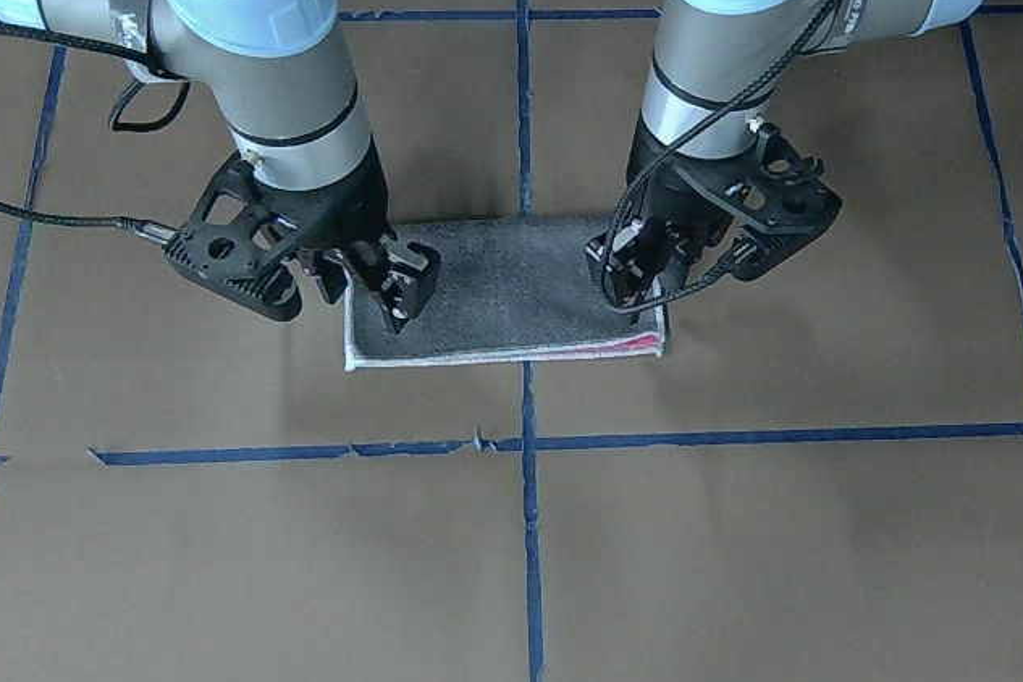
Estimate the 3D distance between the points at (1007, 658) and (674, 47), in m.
0.487
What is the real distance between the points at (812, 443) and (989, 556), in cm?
15.0
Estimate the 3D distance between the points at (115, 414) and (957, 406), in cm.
63.7
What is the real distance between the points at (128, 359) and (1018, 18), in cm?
81.7
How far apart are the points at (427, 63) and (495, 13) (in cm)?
8.1
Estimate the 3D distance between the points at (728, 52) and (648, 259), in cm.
20.1
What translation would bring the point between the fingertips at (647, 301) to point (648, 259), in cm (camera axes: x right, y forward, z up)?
-0.1, -6.4, 2.9
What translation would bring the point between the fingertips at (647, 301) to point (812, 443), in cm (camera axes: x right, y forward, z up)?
12.5, 0.9, -10.8
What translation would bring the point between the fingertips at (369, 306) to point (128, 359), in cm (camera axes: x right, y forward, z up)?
-19.0, 3.3, -4.0
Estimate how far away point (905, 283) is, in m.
0.904
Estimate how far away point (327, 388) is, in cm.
84.6
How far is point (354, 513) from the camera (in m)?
0.809
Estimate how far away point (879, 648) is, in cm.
78.6
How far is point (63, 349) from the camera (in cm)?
84.9
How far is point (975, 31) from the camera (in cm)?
101.2
